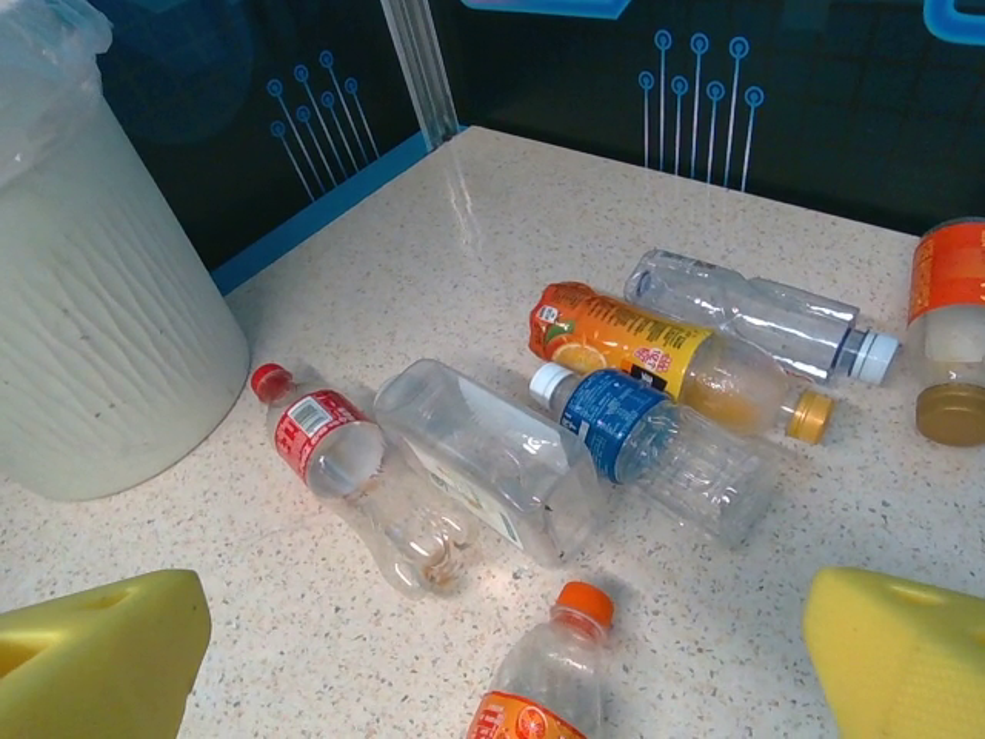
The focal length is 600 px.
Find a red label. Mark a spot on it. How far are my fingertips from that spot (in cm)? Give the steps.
Where the fingertips would meet: pixel (503, 599), depth ≈ 9.3 cm
Red label: pixel (319, 411), depth ≈ 40.6 cm
Forward = object depth − fingertip depth = 40.6 − 9.3 = 31.3 cm
Right of the fingertips ≈ -12.0 cm
Down from the fingertips ≈ -1.0 cm
Straight-line distance = √(forward² + right² + down²) = √(31.3² + (-12.0)² + (-1.0)²) = 33.5 cm
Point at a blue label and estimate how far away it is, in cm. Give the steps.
Position in the image: (610, 401)
Opposite edges: (568, 400), (628, 432)
Size in pixels = √((628 − 568)² + (432 − 400)²) = 68 px
True size ≈ 4.2 cm
Distance from the camera = focal length × true size / size in pixels = 600 × 4.2 / 68 = 37.1 cm
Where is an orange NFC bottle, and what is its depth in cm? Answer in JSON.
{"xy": [945, 334], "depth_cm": 36.3}
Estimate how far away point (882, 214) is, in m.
0.51
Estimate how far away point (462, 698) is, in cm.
32.6
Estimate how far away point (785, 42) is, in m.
0.48
